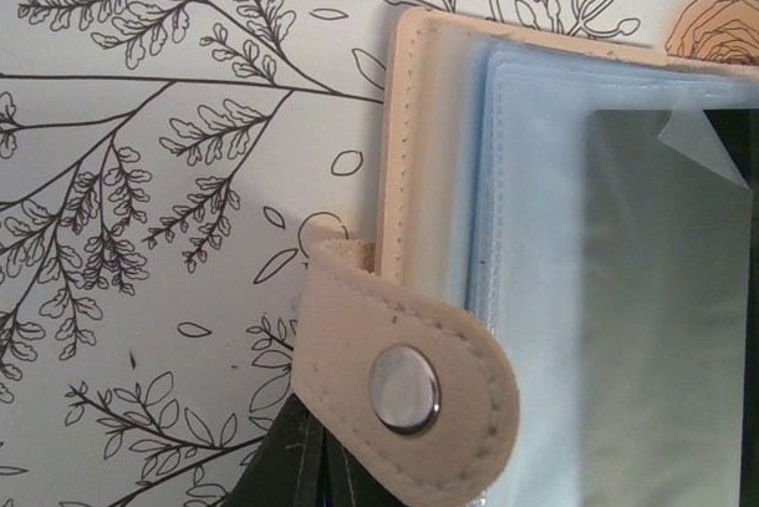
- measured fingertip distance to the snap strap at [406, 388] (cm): 4
